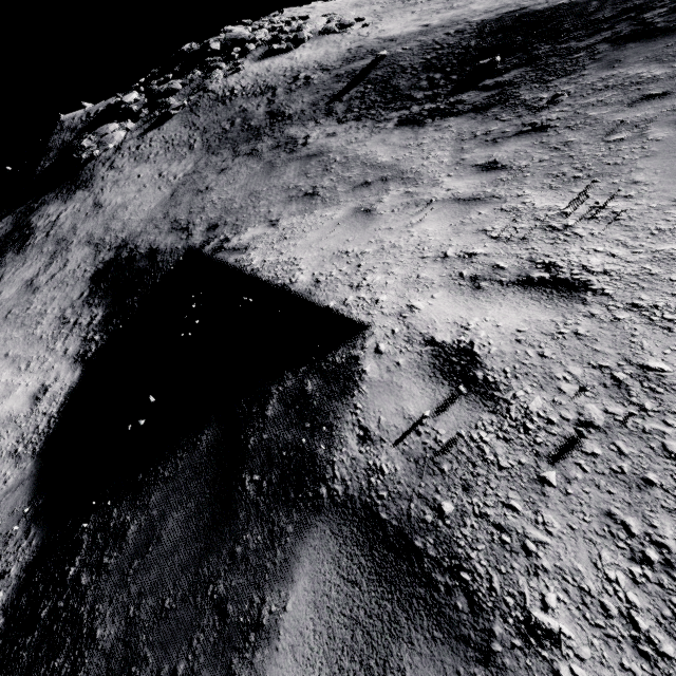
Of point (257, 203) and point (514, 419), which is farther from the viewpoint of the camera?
point (257, 203)

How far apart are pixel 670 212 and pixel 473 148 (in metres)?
3.61

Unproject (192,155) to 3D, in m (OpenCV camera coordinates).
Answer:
(-5.91, -7.42, 13.77)

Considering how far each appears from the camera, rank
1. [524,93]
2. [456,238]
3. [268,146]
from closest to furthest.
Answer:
[456,238] < [524,93] < [268,146]

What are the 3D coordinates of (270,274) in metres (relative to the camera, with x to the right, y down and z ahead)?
(-0.92, -0.87, 4.62)

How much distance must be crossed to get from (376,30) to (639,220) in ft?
67.8

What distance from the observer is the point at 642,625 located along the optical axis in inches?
47.8

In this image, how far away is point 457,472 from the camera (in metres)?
1.78

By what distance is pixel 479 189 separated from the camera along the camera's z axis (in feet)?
14.9

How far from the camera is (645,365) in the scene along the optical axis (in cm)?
184

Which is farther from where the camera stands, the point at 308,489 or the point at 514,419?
the point at 308,489

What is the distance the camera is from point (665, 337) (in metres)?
1.91

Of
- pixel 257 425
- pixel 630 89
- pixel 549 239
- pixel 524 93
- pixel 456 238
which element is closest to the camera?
pixel 257 425

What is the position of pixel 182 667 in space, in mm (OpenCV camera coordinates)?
(-835, 1763, 1812)

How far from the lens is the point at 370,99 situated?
10.6 m

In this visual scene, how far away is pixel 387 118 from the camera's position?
343 inches

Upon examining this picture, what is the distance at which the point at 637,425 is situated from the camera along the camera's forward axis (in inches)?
65.3

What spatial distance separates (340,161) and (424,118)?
2160 mm

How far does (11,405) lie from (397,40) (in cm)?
1721

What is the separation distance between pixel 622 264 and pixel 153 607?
13.2 feet

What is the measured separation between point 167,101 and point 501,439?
77.8 feet

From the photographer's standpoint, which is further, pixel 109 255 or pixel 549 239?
pixel 109 255

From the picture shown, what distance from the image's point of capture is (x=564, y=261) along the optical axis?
2721mm
